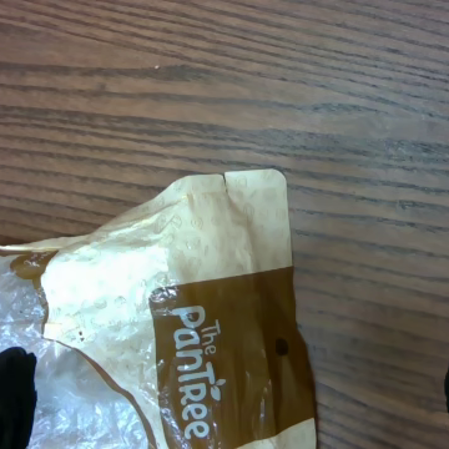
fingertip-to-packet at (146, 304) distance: 8 centimetres.
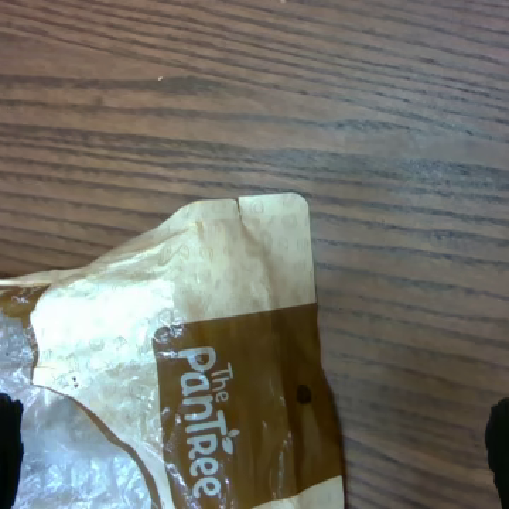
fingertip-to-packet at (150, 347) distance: 8 centimetres.
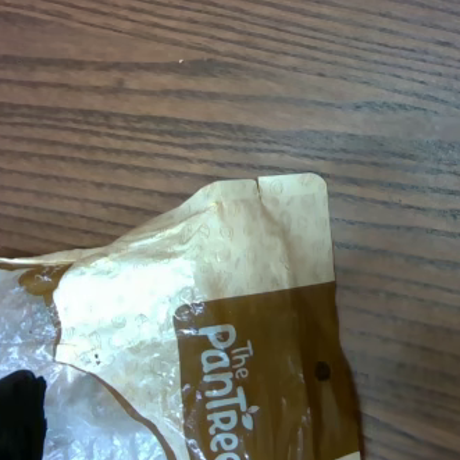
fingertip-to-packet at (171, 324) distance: 8 centimetres.
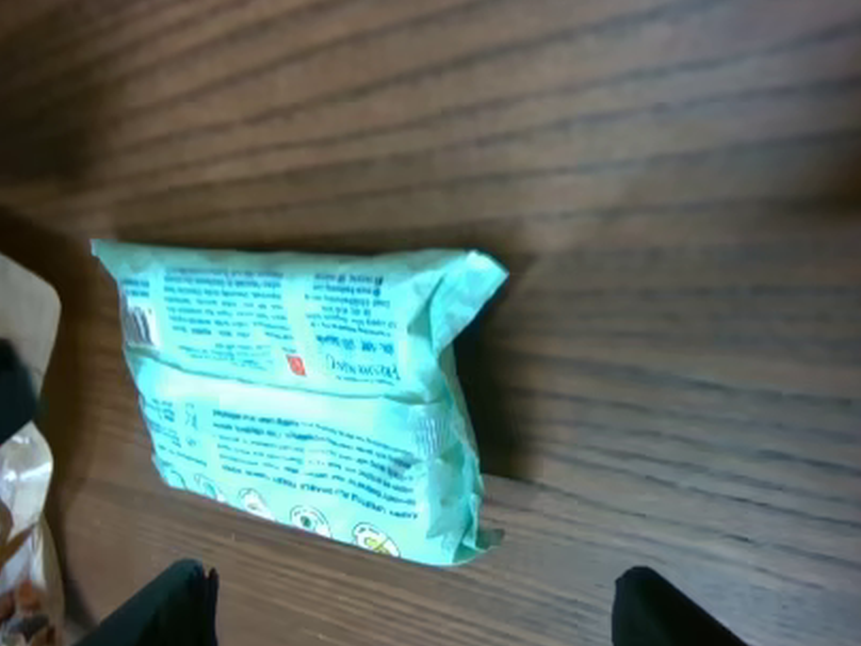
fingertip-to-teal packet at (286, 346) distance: 8 centimetres.
